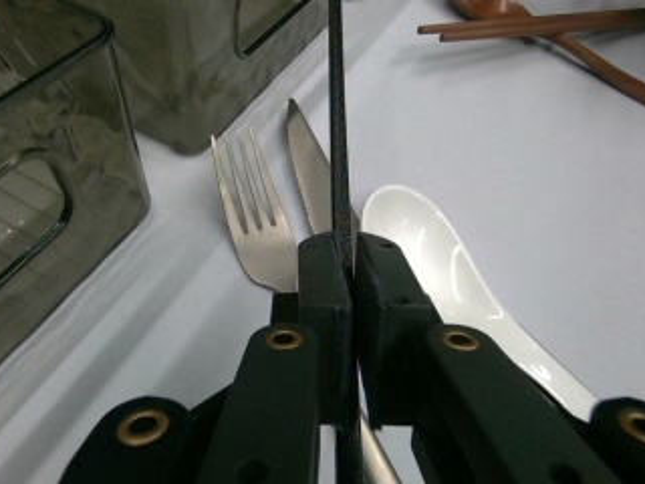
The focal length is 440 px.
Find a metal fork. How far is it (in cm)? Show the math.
Position in the image: (263, 238)
Opposite edges: (228, 223), (281, 204)
Apparent size = sqrt((281 - 228)^2 + (223 - 204)^2) = 56 px
Physical size: about 2.4 cm
Depth = focal length * physical size / apparent size = 440 * 2.4 / 56 = 18.9 cm
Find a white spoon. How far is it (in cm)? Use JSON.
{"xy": [402, 216], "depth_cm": 16.9}
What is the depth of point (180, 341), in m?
0.15
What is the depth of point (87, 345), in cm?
14.6
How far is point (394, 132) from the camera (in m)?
0.22
